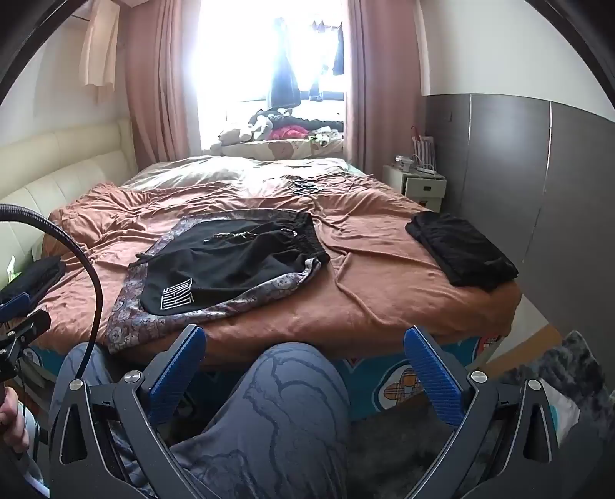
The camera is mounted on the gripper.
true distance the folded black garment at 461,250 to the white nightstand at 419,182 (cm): 126.5
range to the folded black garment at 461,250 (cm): 48.3
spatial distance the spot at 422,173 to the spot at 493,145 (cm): 63.2
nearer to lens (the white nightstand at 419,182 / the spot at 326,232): spot at 326,232
